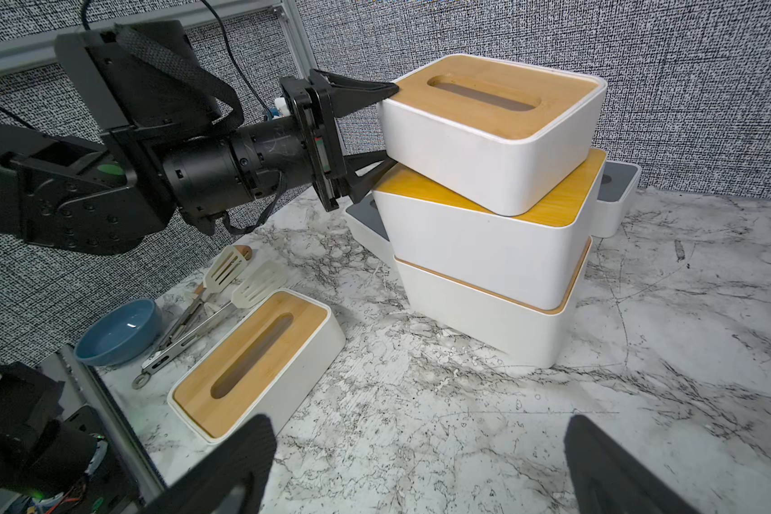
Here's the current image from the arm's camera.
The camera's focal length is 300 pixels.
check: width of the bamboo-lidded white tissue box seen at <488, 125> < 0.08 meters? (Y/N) N
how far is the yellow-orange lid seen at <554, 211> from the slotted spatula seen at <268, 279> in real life around 0.531 meters
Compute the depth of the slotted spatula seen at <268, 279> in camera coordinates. around 0.583 meters
